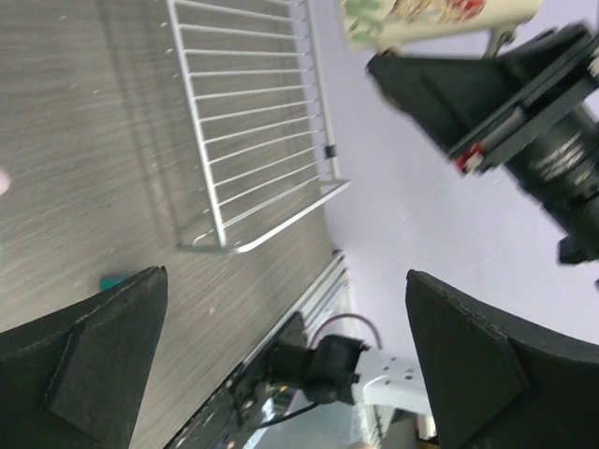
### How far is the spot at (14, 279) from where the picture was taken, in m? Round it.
0.31

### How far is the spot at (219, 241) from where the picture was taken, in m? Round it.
0.42

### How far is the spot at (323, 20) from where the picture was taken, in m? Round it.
0.69

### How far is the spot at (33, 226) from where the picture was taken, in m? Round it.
0.32

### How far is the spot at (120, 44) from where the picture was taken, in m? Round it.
0.39

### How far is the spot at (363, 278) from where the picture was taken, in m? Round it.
0.86

